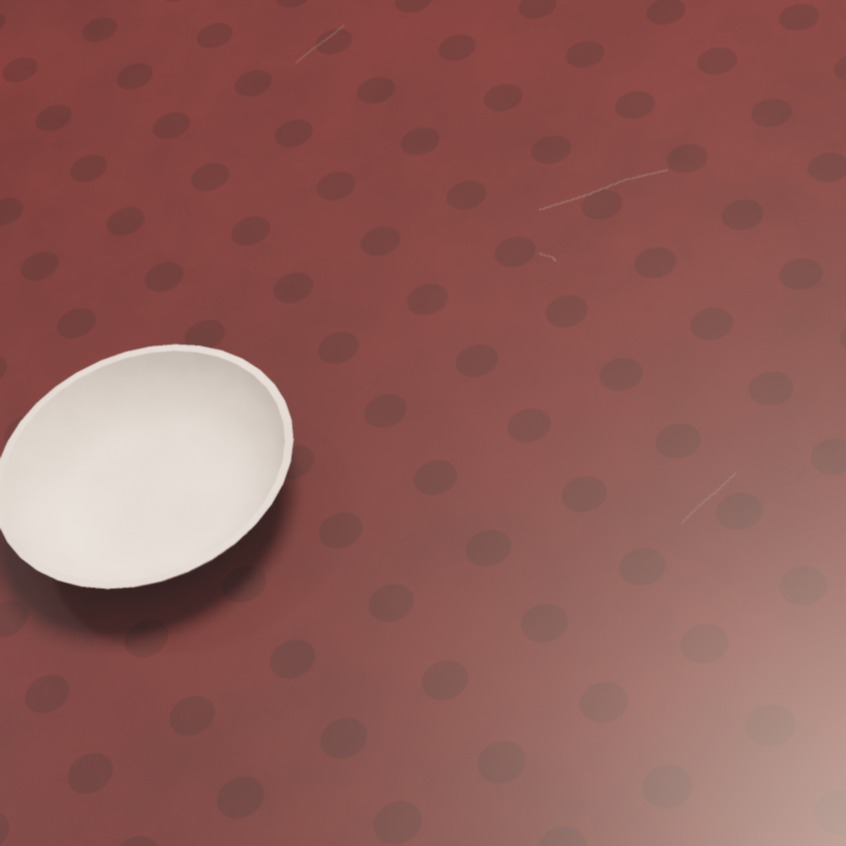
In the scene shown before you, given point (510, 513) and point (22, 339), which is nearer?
point (510, 513)

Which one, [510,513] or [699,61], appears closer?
[510,513]

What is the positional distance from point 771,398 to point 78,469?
10.32 inches

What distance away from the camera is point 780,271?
94.2cm

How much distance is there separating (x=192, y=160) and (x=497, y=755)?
0.335 meters

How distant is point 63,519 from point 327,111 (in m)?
0.229

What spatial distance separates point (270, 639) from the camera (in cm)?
87.9

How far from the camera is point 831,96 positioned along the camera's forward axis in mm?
997

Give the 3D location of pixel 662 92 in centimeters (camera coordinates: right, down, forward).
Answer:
(9.8, -13.5, 101.7)

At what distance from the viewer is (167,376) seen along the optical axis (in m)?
0.951

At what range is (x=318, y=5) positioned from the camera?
1096mm

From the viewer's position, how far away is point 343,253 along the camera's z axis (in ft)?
3.263

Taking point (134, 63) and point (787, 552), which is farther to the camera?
point (134, 63)

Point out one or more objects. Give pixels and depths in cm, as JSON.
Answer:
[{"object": "bowl", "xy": [144, 466], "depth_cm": 93.7}]

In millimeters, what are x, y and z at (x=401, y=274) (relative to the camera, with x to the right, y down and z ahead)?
(-9, -59, 981)

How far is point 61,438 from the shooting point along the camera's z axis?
94.5 cm

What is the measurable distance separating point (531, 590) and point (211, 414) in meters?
0.153

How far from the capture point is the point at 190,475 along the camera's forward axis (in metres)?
0.930
